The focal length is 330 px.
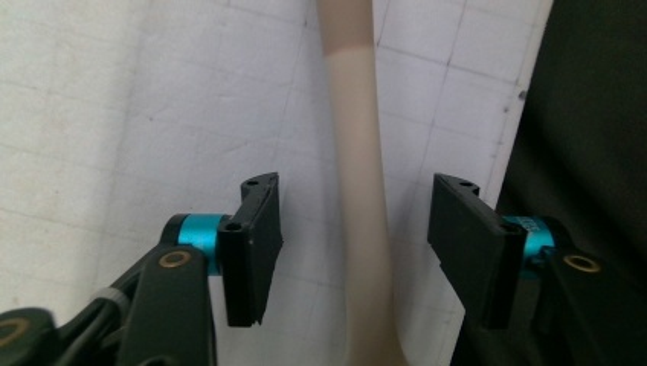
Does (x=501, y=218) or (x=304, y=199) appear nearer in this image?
(x=501, y=218)

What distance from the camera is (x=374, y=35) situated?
10.3 cm

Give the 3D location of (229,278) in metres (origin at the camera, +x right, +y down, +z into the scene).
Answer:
(-0.019, 0.019, 0.067)

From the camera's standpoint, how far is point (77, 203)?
0.106 meters

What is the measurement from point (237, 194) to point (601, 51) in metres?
0.129

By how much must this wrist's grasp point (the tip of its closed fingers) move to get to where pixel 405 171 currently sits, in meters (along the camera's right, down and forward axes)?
(0.017, -0.011, -0.005)

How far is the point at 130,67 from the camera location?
0.103m

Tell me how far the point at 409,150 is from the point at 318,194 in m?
0.033

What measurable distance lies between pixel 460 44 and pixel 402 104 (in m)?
0.026

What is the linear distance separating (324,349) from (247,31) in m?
0.108

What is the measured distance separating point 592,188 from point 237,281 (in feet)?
0.395

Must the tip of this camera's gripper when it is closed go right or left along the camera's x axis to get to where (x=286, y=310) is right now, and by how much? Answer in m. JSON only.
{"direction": "left", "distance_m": 0.022}

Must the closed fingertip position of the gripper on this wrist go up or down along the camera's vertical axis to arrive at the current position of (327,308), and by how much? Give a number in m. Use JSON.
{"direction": "down", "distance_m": 0.035}

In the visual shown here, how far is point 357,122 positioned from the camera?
88 millimetres

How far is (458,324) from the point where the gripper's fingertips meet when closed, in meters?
0.056

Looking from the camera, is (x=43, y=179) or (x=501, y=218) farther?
(x=43, y=179)

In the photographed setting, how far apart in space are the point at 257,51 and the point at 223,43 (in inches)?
0.42

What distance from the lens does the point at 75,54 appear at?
0.333 feet

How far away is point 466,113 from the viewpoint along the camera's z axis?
10.8 cm

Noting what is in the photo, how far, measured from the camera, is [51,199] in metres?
0.106

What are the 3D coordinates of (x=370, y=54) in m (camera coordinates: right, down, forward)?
(0.012, -0.034, 0.088)

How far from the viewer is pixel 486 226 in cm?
6.8

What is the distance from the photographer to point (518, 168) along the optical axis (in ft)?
0.364

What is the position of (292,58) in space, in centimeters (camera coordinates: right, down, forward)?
(-1.0, -3.9, 10.4)
